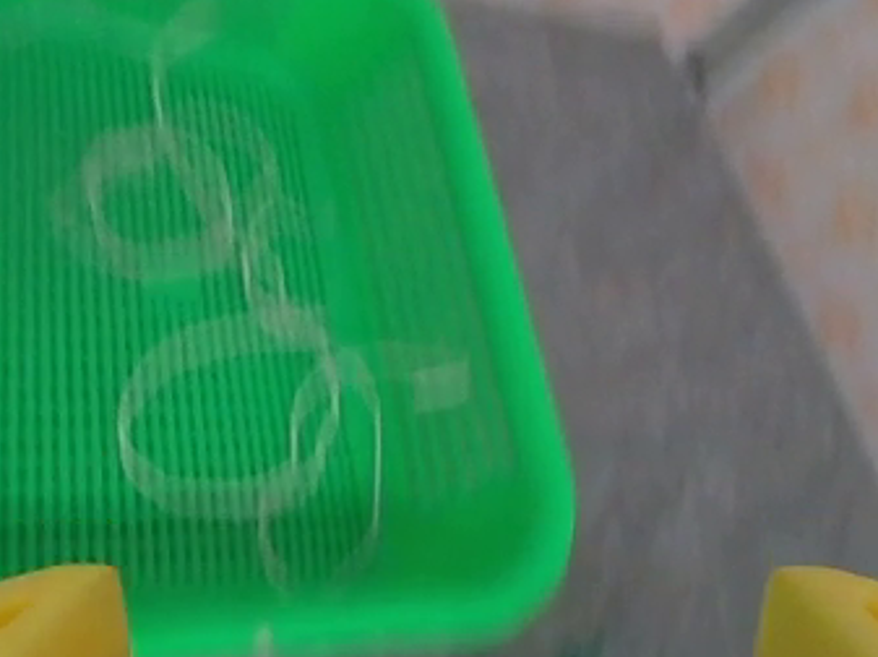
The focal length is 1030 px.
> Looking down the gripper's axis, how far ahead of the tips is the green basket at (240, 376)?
roughly 33.4 centimetres
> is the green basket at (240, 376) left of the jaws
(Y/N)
Y
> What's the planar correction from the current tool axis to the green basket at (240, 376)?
9.4 centimetres to the left, 19.8 centimetres down
